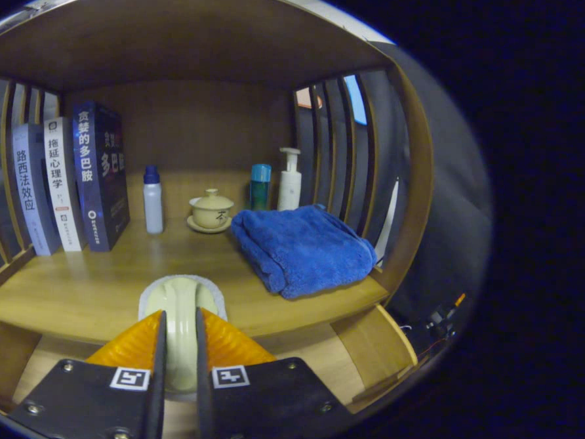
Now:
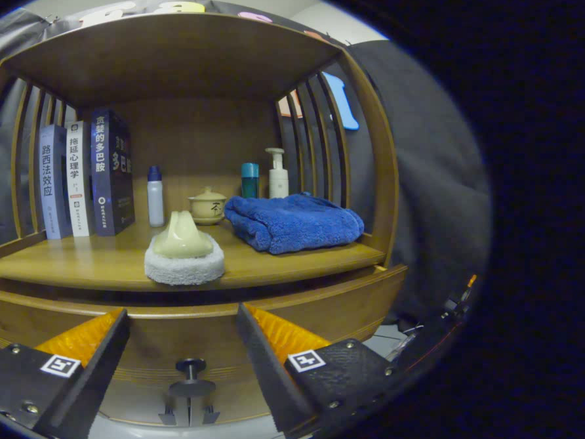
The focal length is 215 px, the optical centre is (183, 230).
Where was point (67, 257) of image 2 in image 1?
[63, 293]
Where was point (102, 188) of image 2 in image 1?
[91, 201]
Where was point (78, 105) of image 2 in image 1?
[60, 90]
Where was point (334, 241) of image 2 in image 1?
[346, 282]
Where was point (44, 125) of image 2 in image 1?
[17, 124]
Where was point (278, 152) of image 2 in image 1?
[293, 153]
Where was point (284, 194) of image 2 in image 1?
[296, 201]
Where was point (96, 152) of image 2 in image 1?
[80, 157]
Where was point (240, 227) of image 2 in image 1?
[251, 257]
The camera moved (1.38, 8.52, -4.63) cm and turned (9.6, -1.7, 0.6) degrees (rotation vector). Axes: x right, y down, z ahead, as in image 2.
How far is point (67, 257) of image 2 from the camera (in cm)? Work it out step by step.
Match in image 1: (63, 293)
Lens distortion: too large to triangulate
Estimated depth: about 25.1 cm
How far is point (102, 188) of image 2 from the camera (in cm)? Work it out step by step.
Match in image 1: (91, 201)
Lens distortion: too large to triangulate
Estimated depth: about 34.9 cm
